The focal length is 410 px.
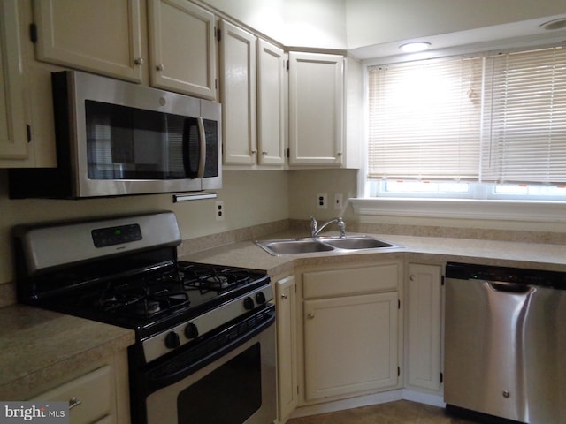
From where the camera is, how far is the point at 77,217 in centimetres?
164

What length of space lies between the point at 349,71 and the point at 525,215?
1.42 m

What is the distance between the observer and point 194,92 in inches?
71.9

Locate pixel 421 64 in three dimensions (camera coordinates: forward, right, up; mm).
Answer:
(2748, 928, 993)

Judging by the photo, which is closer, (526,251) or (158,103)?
(158,103)

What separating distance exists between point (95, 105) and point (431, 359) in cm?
205

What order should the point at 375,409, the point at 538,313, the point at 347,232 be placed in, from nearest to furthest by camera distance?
the point at 538,313
the point at 375,409
the point at 347,232

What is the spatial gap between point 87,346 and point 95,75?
862 millimetres

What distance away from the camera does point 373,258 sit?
86.9 inches

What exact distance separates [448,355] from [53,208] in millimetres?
2017

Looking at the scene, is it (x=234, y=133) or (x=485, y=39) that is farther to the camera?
(x=485, y=39)

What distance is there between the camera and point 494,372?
2062mm

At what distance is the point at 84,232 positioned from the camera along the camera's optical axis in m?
1.58

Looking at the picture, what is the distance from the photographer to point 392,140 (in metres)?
2.88

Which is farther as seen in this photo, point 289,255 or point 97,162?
point 289,255

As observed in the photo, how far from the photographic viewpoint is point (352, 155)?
278 cm

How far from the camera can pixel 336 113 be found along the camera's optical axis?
8.66 feet

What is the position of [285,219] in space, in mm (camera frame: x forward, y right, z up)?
(3117, 17, -57)

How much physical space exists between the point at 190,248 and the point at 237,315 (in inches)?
29.6

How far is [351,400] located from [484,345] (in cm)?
79

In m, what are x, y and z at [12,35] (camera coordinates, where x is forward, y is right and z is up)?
(1.17, -0.77, 0.50)

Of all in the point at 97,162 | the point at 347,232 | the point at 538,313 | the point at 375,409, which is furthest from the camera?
the point at 347,232

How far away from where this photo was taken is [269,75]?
237cm
